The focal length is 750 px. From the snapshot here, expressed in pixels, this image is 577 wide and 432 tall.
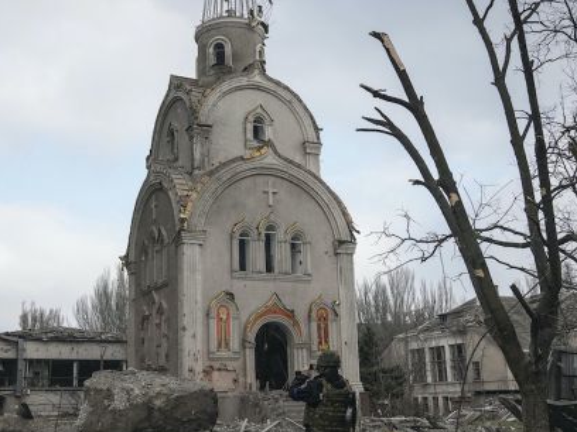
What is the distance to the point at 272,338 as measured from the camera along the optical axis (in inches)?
991

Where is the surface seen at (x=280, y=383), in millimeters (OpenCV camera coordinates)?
(-269, 5618, 25059)

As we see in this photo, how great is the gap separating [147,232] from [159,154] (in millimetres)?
3252

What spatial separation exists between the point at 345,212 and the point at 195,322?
6.69 m

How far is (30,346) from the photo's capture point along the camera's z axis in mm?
40696

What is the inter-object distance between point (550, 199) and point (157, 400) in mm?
5644

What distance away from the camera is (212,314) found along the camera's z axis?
2308 cm

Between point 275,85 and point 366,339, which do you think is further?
point 366,339

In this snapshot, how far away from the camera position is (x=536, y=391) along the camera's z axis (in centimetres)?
906

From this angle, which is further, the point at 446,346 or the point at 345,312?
the point at 446,346

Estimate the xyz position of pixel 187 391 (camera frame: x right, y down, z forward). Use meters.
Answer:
(-1.36, 2.37, 9.99)

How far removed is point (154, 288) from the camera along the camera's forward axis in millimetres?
25187

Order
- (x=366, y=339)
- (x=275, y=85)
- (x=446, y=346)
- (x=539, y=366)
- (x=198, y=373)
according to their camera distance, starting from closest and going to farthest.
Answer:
1. (x=539, y=366)
2. (x=198, y=373)
3. (x=275, y=85)
4. (x=366, y=339)
5. (x=446, y=346)

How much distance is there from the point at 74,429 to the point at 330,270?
1511 cm

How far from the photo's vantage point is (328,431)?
7.62 metres

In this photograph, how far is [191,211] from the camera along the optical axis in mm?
23414

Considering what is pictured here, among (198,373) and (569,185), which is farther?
(198,373)

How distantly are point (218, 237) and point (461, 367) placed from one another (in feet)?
74.6

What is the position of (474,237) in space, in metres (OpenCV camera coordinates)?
(2.36, 0.28, 9.68)

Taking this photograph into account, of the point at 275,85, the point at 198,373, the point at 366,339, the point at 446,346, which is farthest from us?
the point at 446,346

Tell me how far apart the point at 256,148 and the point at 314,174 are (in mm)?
2240

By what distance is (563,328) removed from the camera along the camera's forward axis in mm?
13745

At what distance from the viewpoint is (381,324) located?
6199 centimetres
